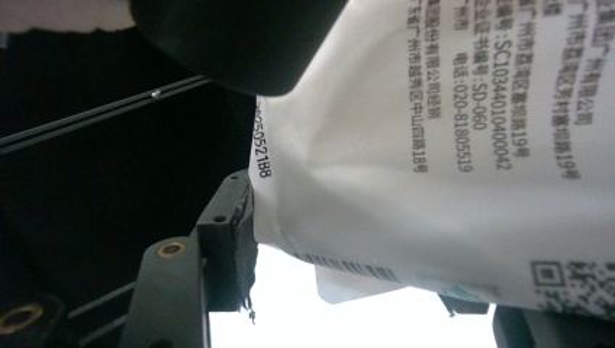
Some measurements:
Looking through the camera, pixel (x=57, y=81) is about 79.8cm away.
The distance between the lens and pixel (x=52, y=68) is 79.6cm.
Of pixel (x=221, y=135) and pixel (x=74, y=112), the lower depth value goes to pixel (x=74, y=112).
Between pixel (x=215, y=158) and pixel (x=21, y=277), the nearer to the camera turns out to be pixel (x=21, y=277).
